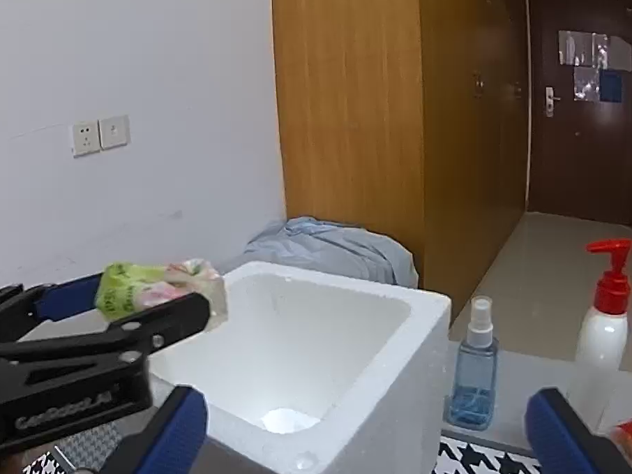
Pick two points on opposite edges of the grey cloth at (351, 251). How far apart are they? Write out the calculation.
Real size ≈ 59.7 cm
Opposite edges: (248, 243), (412, 256)
Apparent size = sqrt((412 - 248)^2 + (256 - 243)^2) = 165 px
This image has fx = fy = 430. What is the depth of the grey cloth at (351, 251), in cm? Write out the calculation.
Distance = focal length * real size / apparent size = 430 * 59.7 / 165 = 155.6 cm
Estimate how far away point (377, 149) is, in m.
1.42
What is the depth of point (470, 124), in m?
1.78
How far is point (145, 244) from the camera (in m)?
1.14
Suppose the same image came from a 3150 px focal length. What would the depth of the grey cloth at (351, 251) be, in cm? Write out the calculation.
Distance = focal length * real size / apparent size = 3150 * 59.7 / 165 = 1139.7 cm
